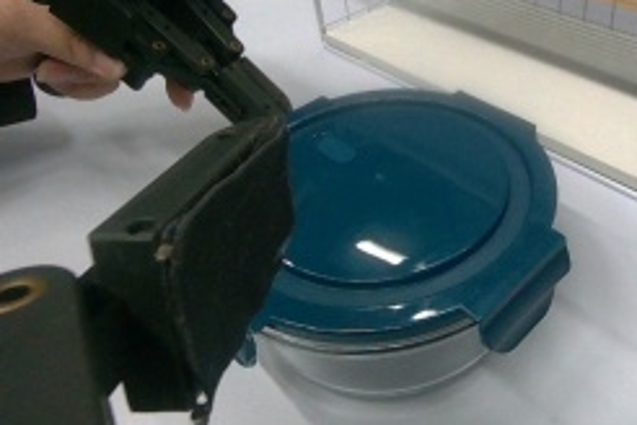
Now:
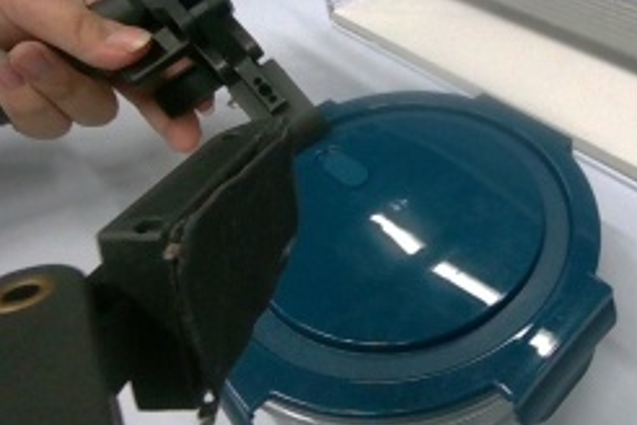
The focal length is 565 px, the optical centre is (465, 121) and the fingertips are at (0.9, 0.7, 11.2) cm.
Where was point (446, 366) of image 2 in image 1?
[421, 296]
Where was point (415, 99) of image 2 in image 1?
[400, 95]
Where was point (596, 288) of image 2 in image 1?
[552, 237]
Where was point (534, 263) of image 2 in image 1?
[500, 218]
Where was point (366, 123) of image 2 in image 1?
[355, 114]
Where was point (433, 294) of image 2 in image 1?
[410, 244]
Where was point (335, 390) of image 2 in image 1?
[324, 314]
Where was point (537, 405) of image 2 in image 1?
[501, 329]
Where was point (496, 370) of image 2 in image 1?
[464, 298]
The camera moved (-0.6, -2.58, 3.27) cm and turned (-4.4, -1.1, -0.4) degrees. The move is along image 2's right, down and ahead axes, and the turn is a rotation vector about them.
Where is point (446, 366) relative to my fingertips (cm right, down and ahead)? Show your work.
Same point in image 1: (421, 296)
Lens distortion: small
With the camera's turn undone = (421, 296) rotated by (4.4, 1.1, 0.4) degrees = (432, 249)
Parallax in y = 249 − 366 = -117 px
Pixels from centre = 249 − 121 = 128 px
Depth = (focal length × move down − pixels from centre × move ahead) / parallax = (565 × (-2.58) − 128 × 3.27) / (-117) = (-1457.7 − 418.56) / (-117) = -1876.26 / (-117) = 16.0 cm
Right of the camera = (x − centre x) × depth / focal length = (446 − 465) × 16.0 / 565 = -0.5 cm
Down from the camera = (y − centre y) × depth / focal length = (366 − 121) × 16.0 / 565 = 6.9 cm
Offset = (right, down, depth) − fingertips = (-0.5, 6.9, 16.0) − (0.9, 0.7, 11.2) = (-1.4, 6.2, 4.8) cm
Between the fingers? no
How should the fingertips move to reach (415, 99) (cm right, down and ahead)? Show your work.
Same point in image 1: (400, 95)
Lens distortion: small
With the camera's turn undone = (400, 95) rotated by (4.4, 1.1, 0.4) degrees = (411, 51)
Parallax in y = 51 − 99 = -48 px
Pixels from centre = 51 − 121 = -70 px
Depth = (focal length × move down − pixels from centre × move ahead) / parallax = (565 × (-2.58) − (-70) × 3.27) / (-48) = (-1457.7 − (-228.9)) / (-48) = -1228.8 / (-48) = 25.6 cm
Right of the camera = (x − centre x) × depth / focal length = (415 − 465) × 25.6 / 565 = -2.3 cm
Down from the camera = (y − centre y) × depth / focal length = (99 − 121) × 25.6 / 565 = -1.0 cm
Offset = (right, down, depth) − fingertips = (-2.3, -1.0, 25.6) − (0.9, 0.7, 11.2) = (-3.2, -1.7, 14.4) cm
Between the fingers? no
